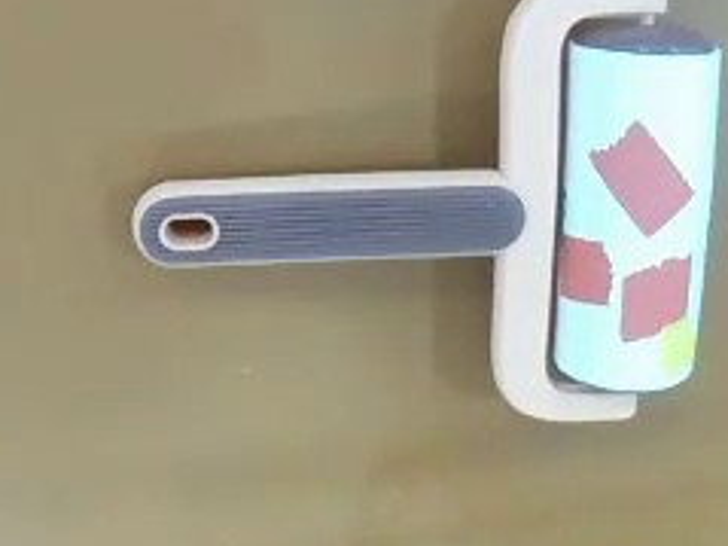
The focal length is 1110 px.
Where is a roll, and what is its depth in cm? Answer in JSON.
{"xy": [641, 83], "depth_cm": 29.8}
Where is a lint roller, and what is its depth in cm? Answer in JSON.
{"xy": [592, 208], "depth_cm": 31.3}
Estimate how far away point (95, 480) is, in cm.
36.0
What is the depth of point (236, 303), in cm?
34.4
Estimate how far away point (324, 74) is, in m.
0.32
